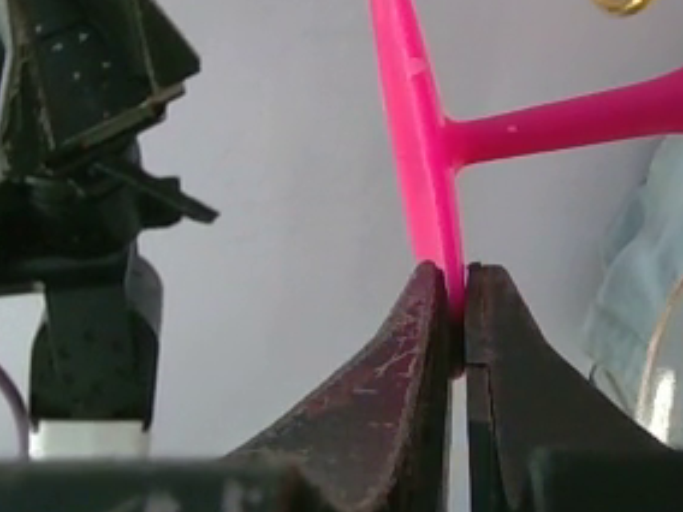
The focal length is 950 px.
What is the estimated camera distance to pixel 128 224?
47.1 centimetres

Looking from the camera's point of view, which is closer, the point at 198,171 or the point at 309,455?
the point at 309,455

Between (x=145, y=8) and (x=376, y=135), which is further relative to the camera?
(x=376, y=135)

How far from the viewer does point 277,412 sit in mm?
907

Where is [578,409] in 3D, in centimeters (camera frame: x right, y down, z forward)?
(2.2, 1.4, 8.6)

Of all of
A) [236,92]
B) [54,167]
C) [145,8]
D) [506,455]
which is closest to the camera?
[506,455]

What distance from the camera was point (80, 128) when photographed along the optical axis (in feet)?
1.199

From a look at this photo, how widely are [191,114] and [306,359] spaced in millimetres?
260

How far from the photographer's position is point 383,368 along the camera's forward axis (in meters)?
0.100

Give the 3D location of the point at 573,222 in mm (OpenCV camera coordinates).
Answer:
(207, -29, 825)

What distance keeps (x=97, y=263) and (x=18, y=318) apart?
0.363 meters

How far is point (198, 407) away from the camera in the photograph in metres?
0.891

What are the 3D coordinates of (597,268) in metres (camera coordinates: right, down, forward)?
(0.237, 0.012, 0.857)

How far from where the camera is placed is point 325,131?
0.752 metres

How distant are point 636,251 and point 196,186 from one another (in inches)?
14.15

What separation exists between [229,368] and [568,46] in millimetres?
408

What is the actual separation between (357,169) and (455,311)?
0.653 meters

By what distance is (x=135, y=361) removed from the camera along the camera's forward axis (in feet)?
1.573

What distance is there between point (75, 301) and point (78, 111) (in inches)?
4.99

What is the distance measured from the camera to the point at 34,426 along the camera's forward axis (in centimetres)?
48.7

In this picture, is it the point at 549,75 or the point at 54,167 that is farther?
the point at 549,75

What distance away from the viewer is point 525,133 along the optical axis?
0.487ft

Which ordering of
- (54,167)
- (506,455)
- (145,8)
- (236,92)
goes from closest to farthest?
(506,455), (145,8), (54,167), (236,92)
